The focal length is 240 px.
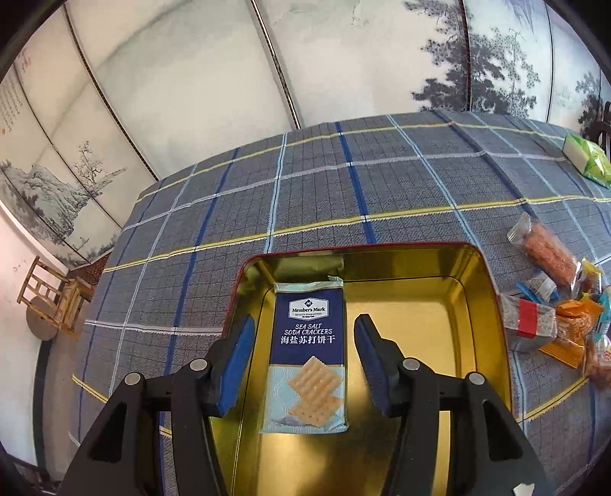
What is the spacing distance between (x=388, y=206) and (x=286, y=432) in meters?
0.23

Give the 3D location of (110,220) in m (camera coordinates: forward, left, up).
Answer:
(0.856, 0.949, 0.192)

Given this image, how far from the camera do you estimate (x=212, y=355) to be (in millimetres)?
78

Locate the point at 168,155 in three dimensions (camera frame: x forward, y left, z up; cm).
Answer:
(58.7, 41.7, 31.9)

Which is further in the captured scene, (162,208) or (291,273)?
(162,208)

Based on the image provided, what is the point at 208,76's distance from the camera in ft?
1.35

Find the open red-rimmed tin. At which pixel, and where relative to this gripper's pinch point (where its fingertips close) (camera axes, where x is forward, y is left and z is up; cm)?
[489, 291], offset (-1.7, -11.7, 1.5)

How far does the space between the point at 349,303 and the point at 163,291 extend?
221 mm

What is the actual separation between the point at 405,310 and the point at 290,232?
143 millimetres

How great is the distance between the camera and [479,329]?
0.13 metres

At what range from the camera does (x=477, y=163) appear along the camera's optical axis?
0.799ft

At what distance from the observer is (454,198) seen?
0.723ft

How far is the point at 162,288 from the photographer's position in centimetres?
25.6

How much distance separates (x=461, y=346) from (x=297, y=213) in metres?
0.21

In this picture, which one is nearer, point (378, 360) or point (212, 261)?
point (378, 360)

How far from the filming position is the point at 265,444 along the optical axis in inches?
5.25

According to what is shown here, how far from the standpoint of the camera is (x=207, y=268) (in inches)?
9.99

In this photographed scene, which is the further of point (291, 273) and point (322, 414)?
point (291, 273)
